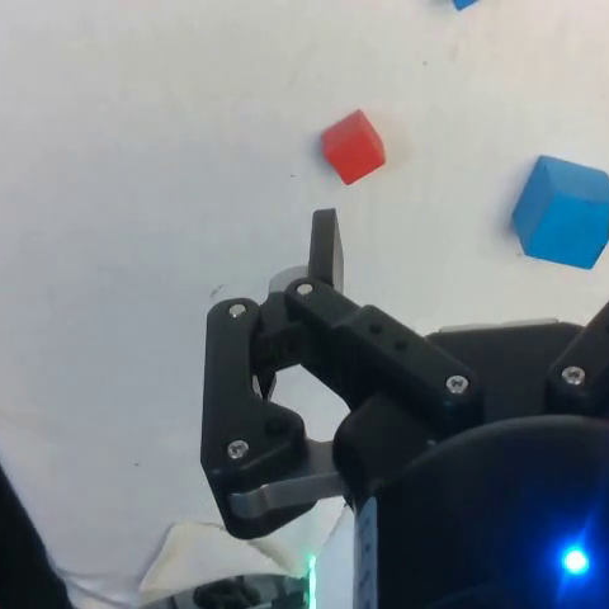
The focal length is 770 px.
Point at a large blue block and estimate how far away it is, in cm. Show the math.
Location: (563, 212)
Edges: (552, 262), (574, 163)
Apparent size = √((574 - 552)² + (262 - 163)²) = 101 px
Physical size ≈ 6.8 cm
Distance from the camera = focal length × physical size / apparent size = 770 × 6.8 / 101 = 51.8 cm
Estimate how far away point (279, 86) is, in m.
0.48
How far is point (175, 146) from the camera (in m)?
0.51
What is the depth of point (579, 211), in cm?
47.9
